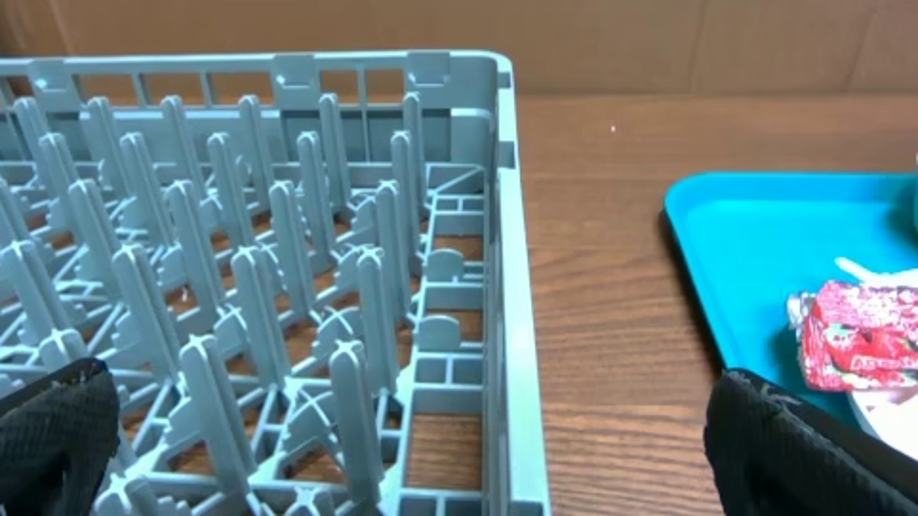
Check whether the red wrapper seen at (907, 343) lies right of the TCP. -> Yep
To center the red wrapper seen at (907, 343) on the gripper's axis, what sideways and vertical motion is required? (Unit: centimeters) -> 21.3 centimeters to the right / 11.0 centimeters down.
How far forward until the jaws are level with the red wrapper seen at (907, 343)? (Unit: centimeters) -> Roughly 13.5 centimeters.
